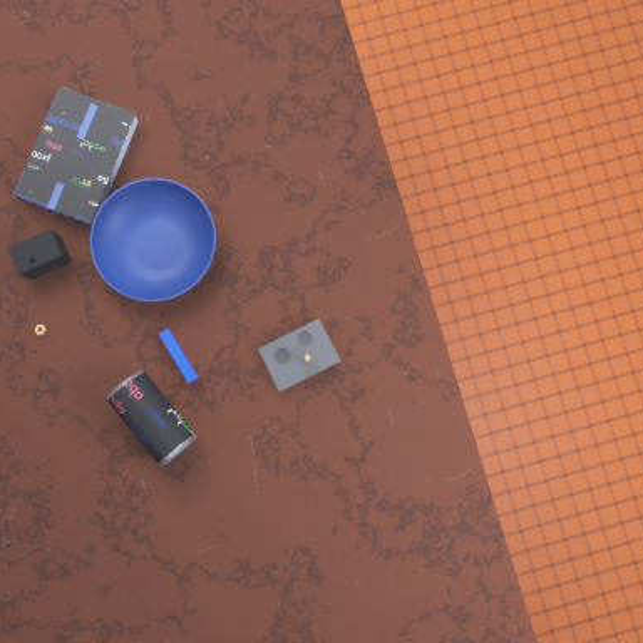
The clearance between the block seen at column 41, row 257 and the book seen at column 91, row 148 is 3.0 cm.
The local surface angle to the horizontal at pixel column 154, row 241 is 0°.
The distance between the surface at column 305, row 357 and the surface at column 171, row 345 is 19.7 cm.
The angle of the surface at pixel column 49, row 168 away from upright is 90°.
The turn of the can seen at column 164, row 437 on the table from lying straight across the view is 50°.
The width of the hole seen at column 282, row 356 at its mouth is 2.3 cm.
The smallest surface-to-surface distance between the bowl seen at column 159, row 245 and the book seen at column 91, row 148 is 1.2 cm.
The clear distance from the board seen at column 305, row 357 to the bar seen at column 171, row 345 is 9.5 cm.
